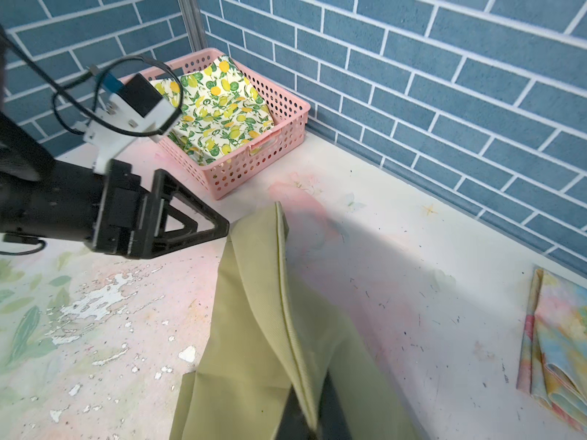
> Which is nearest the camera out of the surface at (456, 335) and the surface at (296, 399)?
The surface at (296, 399)
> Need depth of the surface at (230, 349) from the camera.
309 mm
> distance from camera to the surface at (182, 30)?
666 mm
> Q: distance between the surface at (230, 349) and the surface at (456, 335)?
310 mm
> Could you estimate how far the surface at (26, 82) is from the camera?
505 mm
